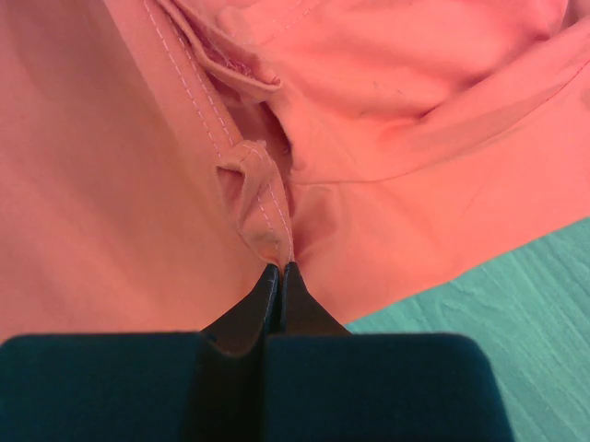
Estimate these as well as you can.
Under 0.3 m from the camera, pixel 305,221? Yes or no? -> yes
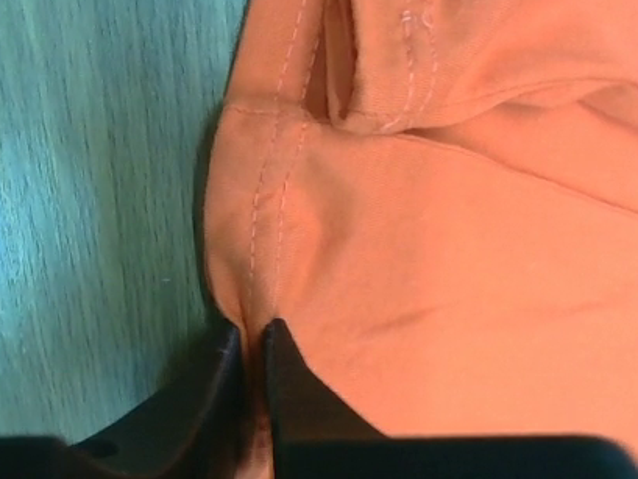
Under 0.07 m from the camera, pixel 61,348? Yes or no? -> no
